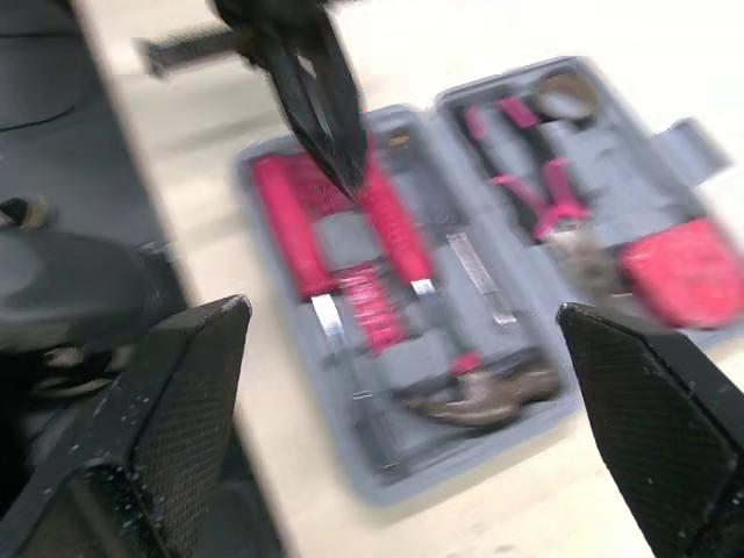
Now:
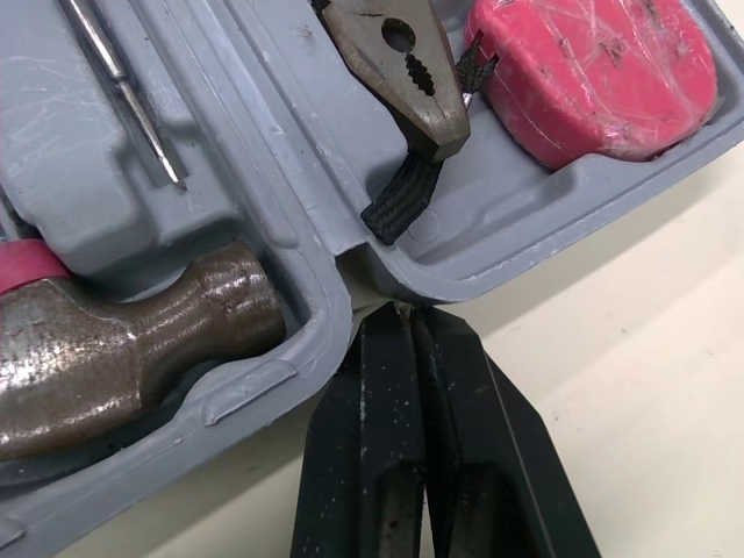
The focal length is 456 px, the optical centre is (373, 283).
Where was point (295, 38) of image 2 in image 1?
[556, 276]
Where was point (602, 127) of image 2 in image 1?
[688, 316]
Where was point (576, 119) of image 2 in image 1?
[676, 311]
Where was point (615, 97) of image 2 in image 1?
[695, 301]
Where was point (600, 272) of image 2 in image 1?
hidden
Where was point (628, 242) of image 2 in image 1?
hidden
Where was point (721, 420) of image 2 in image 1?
out of view
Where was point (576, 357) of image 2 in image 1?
hidden
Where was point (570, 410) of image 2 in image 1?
hidden
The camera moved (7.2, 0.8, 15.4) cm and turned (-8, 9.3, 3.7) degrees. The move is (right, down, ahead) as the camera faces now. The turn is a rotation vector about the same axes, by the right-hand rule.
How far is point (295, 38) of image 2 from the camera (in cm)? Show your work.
Match in image 1: (556, 276)
Lens distortion: small
Corrected for the turn = (556, 276) rotated by (8, -9.3, -3.7) degrees = (474, 205)
Disparity in x = 474 - 295 = 179 px
Pixels from centre = 474 - 373 = 101 px
Depth = (focal length * move right - pixels from centre * move ahead) / disparity = (456 * 7.2 - 101 * 15.4) / 179 = (3283.2 - 1555.4) / 179 = 1727.8 / 179 = 9.7 cm
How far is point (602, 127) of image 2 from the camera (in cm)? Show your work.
Match in image 1: (688, 316)
Lens distortion: small
Corrected for the turn = (688, 316) rotated by (8, -9.3, -3.7) degrees = (589, 236)
Disparity in y = 236 - 127 = 109 px
Pixels from centre = 236 - 283 = -47 px
Depth = (focal length * move down - pixels from centre * move ahead) / disparity = (456 * 0.8 - (-47) * 15.4) / 109 = (364.8 - (-723.8)) / 109 = 1088.6 / 109 = 10.0 cm
